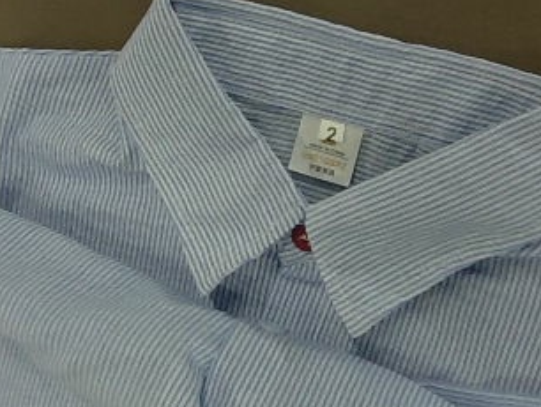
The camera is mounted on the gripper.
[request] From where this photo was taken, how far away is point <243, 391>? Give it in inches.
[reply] 12.4 in
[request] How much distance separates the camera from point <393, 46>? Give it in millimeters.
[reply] 310 mm
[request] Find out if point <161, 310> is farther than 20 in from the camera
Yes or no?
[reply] no
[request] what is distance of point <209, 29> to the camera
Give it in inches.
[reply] 12.9 in
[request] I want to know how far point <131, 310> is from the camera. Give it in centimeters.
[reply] 33.2 cm
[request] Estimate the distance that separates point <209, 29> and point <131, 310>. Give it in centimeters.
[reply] 11.8 cm
